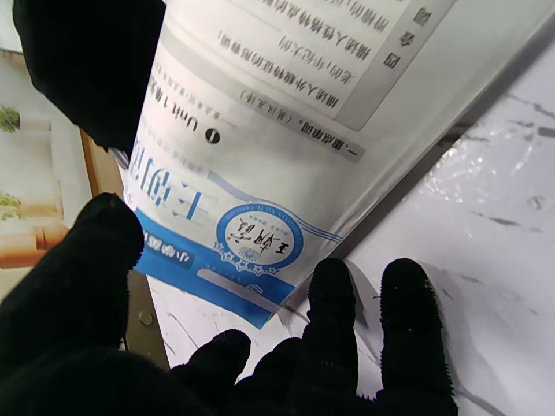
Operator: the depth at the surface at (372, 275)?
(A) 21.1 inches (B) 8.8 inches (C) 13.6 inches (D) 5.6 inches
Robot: (D)
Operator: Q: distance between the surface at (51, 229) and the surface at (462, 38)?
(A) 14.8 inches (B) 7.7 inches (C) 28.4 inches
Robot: (C)
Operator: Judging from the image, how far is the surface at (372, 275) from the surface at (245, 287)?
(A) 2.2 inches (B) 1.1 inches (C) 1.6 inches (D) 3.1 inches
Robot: (A)
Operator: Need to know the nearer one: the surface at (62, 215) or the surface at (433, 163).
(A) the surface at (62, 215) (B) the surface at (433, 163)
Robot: (B)
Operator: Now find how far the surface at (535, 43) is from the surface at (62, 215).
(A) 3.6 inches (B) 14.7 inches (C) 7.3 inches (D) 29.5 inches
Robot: (D)
